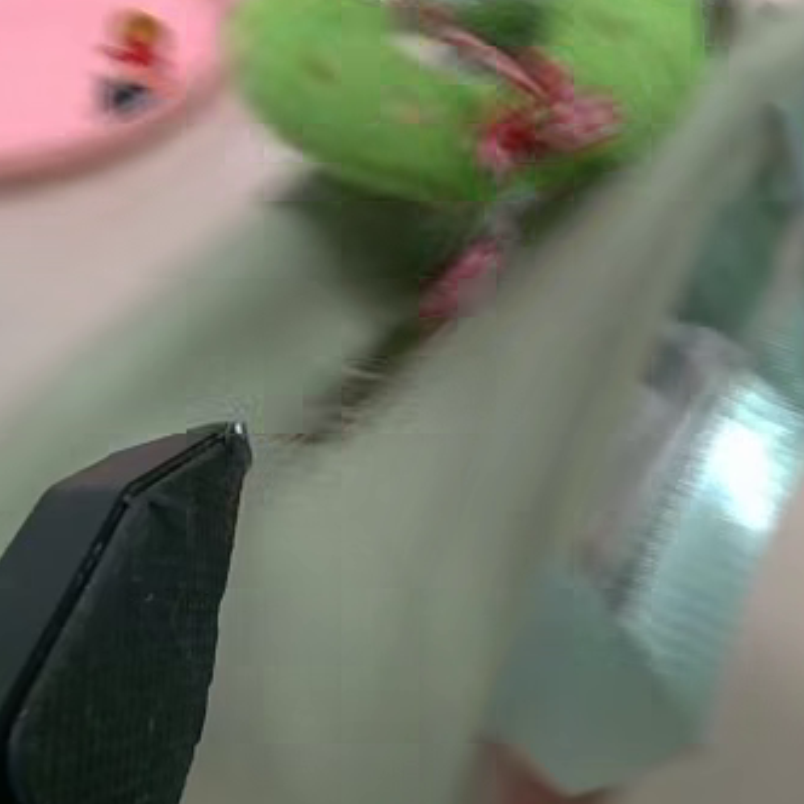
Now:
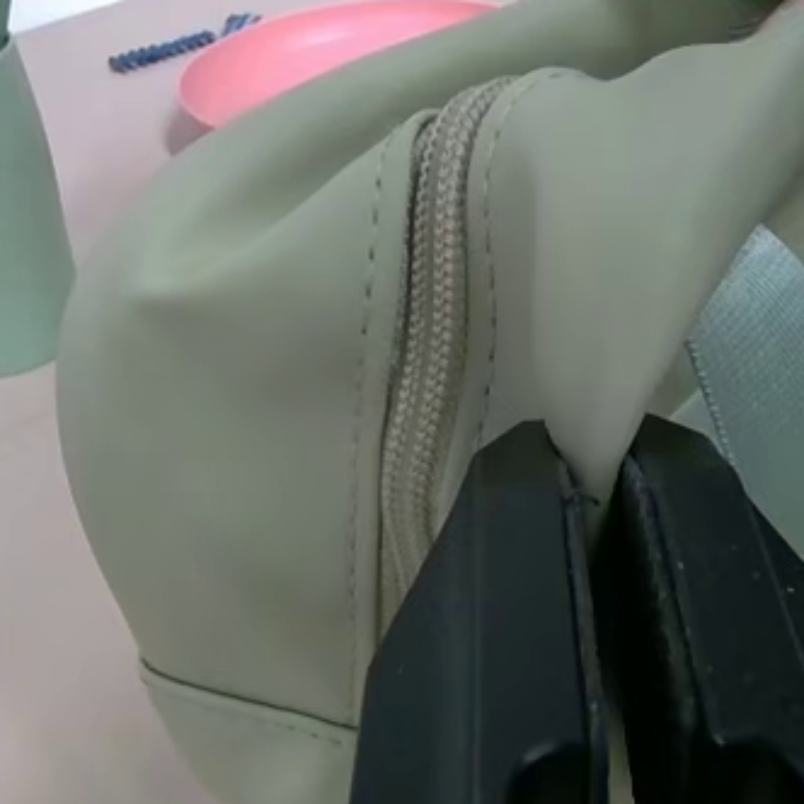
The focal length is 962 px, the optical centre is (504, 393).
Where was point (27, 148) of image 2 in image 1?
out of view
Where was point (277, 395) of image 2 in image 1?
hidden
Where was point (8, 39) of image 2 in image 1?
out of view
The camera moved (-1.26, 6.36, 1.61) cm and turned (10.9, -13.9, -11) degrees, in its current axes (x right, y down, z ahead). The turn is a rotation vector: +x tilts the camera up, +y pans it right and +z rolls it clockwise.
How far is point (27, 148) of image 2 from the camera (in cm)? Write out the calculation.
In image 1: out of view, so can't triangulate
Estimated depth ≈ 30.0 cm
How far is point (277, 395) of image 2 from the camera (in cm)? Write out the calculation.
In image 1: hidden, so can't triangulate
Estimated depth ≈ 11.5 cm
